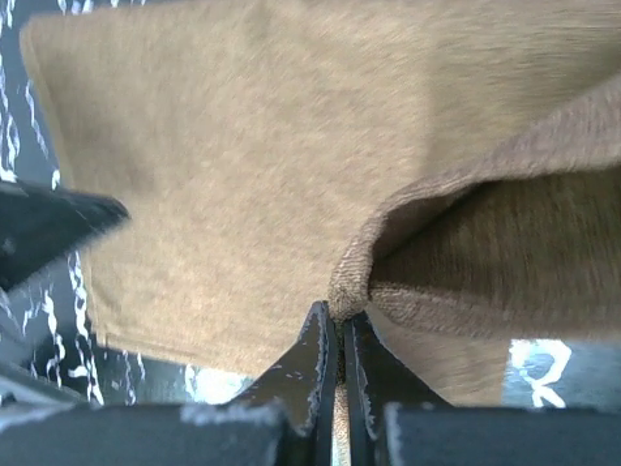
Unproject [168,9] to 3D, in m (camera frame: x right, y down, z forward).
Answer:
(-0.080, -0.127, 0.299)

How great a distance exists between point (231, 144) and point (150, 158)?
6.4cm

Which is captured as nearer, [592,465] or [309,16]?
[592,465]

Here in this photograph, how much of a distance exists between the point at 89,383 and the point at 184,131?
24.4 cm

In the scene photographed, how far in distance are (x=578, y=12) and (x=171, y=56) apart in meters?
0.220

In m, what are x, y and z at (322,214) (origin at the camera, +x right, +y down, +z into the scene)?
(0.007, -0.010, 0.295)

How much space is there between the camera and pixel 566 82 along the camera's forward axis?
8.62 inches

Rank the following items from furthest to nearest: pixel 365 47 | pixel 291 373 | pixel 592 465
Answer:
pixel 365 47, pixel 291 373, pixel 592 465

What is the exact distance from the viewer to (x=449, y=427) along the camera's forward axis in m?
0.037

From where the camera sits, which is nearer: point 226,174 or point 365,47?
point 365,47

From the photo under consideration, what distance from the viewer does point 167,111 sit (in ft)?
1.056

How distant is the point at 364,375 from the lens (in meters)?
0.085

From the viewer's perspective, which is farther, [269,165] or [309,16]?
[269,165]

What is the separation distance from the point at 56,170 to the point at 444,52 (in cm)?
28.4

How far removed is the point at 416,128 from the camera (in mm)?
258

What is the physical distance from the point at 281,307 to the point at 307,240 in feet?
0.166

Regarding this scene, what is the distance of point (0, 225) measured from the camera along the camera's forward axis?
0.261 meters

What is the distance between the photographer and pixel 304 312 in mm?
318

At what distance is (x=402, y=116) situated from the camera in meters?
0.260

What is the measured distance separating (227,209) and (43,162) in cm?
15.7

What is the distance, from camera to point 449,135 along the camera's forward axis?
0.251 m

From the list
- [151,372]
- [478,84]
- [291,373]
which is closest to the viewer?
[291,373]

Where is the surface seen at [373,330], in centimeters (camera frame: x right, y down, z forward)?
(1.4, 2.2, 11.3)
